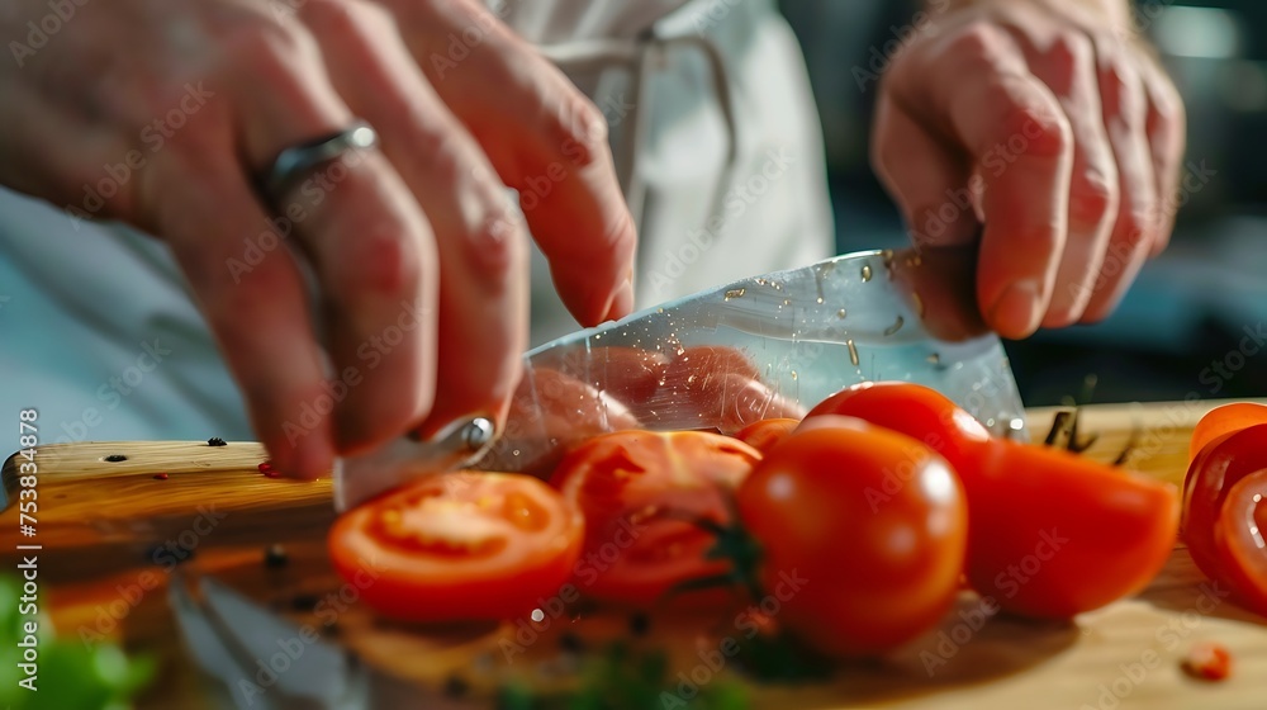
Question: Bigger in real life: the halved tomato at (458, 548) or the silver ring on finger?
Answer: the halved tomato

Question: Tell me: the halved tomato at (458, 548) or the knife, which is nearer the camera?
Answer: the halved tomato

Question: What's the distance from my viewpoint to the silver ring on finger? (Unit: metres)
Answer: approx. 0.350 metres

